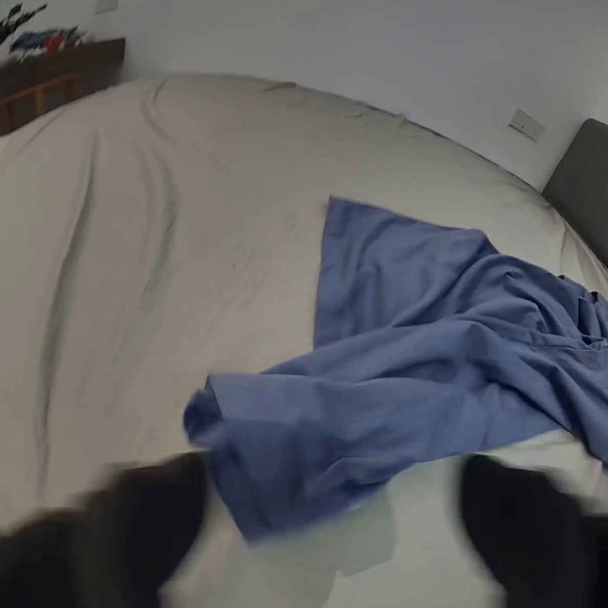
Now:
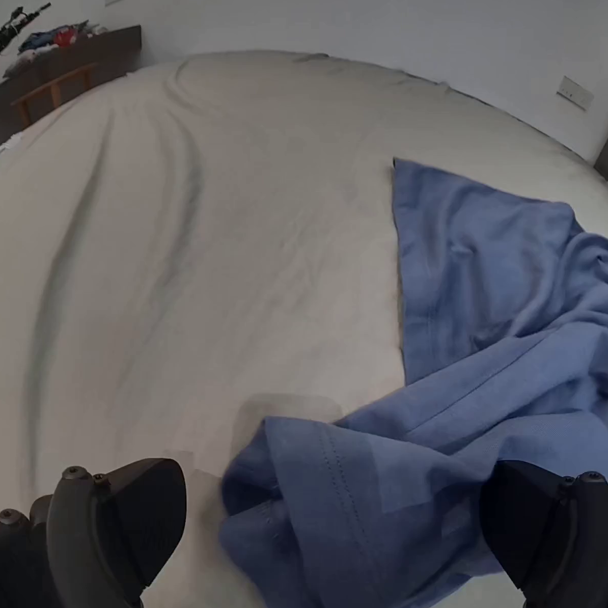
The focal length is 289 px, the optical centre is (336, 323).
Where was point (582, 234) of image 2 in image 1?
[493, 255]
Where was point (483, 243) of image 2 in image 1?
[387, 264]
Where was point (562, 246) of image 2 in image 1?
[465, 264]
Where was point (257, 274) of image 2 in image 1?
[216, 285]
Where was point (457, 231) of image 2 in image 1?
[369, 255]
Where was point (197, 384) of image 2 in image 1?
[173, 355]
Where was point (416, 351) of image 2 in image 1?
[324, 339]
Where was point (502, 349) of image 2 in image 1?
[381, 334]
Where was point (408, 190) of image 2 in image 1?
[337, 223]
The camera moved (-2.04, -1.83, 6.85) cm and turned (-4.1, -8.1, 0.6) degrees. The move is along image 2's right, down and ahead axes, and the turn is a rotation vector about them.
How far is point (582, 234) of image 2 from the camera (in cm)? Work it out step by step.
Match in image 1: (493, 255)
Lens distortion: too large to triangulate
Depth by eye ~ 22.6 cm
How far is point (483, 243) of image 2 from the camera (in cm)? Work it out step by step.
Match in image 1: (387, 264)
Lens distortion: too large to triangulate
Depth by eye ~ 19.2 cm
